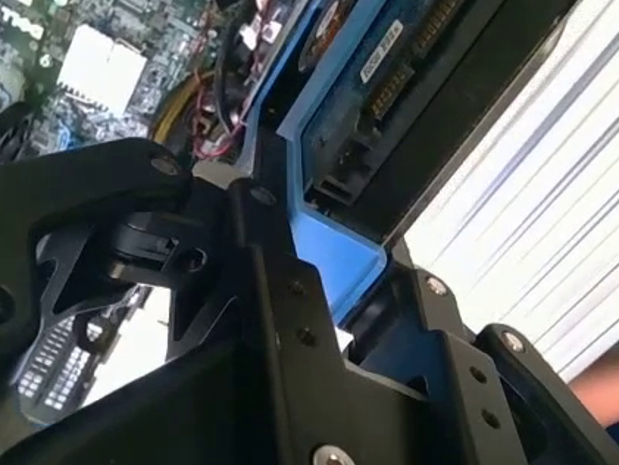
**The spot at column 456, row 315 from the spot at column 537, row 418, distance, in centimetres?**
2.4

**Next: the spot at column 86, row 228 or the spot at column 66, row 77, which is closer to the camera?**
spot at column 86, row 228

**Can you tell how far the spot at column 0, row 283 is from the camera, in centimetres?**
6.8

